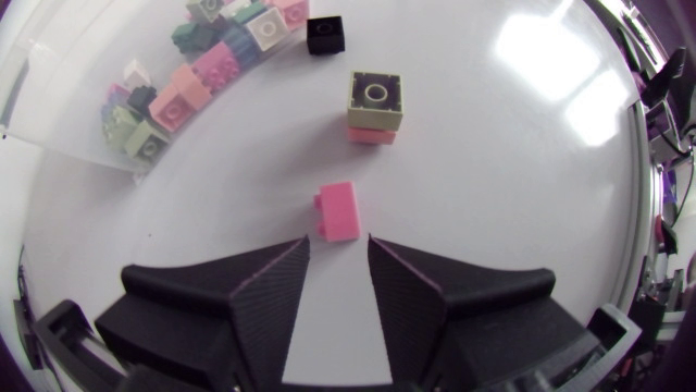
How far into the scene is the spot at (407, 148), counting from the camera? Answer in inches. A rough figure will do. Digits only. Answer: 7
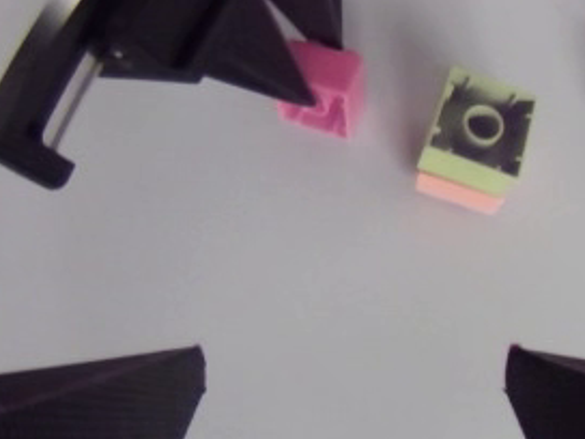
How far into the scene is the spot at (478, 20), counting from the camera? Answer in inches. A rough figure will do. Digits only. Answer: 8
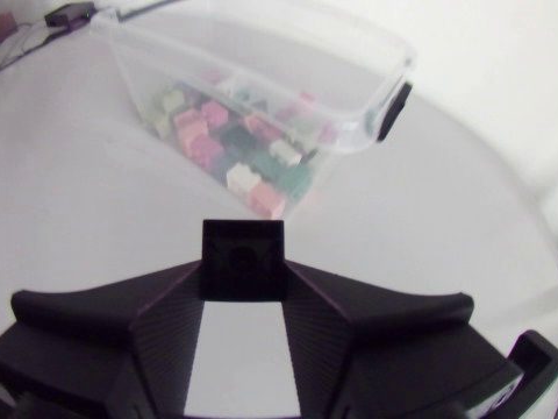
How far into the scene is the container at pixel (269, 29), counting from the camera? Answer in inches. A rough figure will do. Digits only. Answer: 10
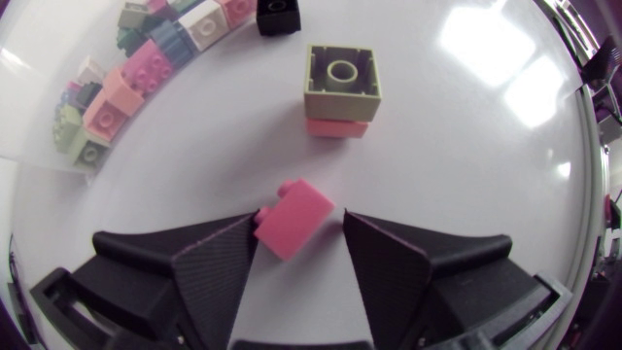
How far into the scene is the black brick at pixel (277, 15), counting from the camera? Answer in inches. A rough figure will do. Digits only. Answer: 5
